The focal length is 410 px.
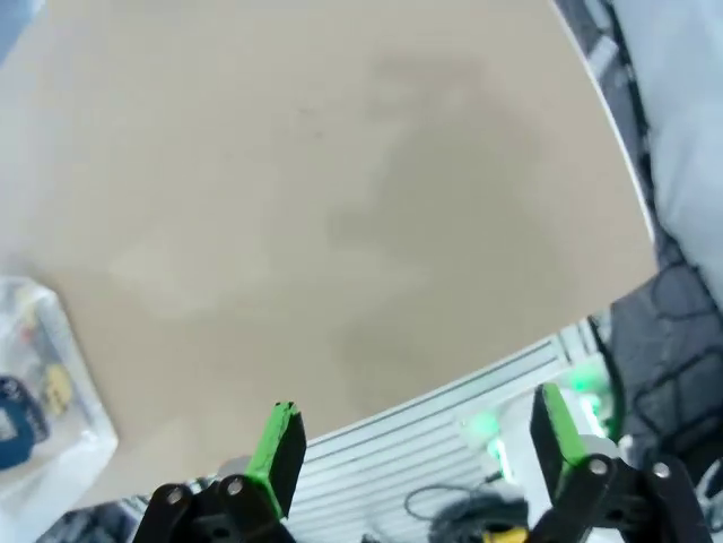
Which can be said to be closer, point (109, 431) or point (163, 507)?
point (163, 507)

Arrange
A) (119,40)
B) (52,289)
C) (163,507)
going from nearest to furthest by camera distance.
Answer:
(163,507)
(119,40)
(52,289)

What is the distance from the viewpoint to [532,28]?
273 mm

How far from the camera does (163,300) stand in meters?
0.37

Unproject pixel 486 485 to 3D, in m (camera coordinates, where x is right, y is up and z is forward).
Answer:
(0.204, -0.337, 0.589)

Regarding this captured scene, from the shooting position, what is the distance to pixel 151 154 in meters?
0.31

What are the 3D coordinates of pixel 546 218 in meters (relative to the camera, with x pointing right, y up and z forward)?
(0.169, 0.056, 0.344)

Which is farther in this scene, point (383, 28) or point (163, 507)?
point (383, 28)

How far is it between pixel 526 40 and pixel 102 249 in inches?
17.16

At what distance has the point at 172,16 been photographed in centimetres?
26.3

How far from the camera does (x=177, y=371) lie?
0.41 metres

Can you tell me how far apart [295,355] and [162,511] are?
32.8 centimetres

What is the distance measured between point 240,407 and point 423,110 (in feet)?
1.18

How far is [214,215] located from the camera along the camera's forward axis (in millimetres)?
338

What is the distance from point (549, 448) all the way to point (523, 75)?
30.6 centimetres

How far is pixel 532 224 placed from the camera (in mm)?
347

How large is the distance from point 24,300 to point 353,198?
0.41 meters

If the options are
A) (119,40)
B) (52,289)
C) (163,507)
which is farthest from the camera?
(52,289)

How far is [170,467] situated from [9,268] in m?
0.34

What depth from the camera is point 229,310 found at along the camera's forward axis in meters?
0.38

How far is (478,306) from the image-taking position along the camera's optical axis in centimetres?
38.0

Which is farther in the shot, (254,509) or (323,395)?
(323,395)

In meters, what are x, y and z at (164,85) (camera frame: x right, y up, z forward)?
(-0.167, 0.164, 0.288)
